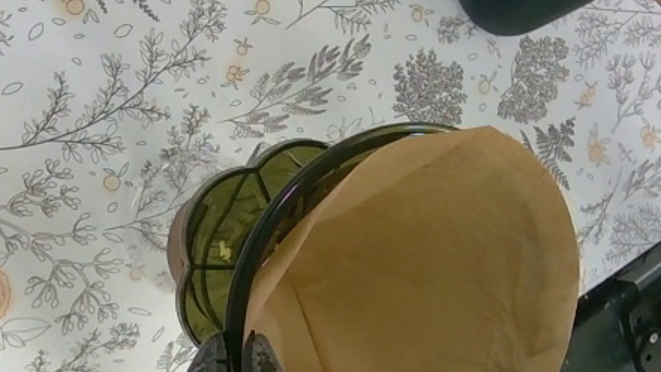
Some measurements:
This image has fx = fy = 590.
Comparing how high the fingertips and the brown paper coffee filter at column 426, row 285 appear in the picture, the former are lower.
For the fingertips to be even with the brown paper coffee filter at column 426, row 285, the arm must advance 0.041 m.
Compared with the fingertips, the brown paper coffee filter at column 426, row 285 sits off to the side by 0.063 m to the right.
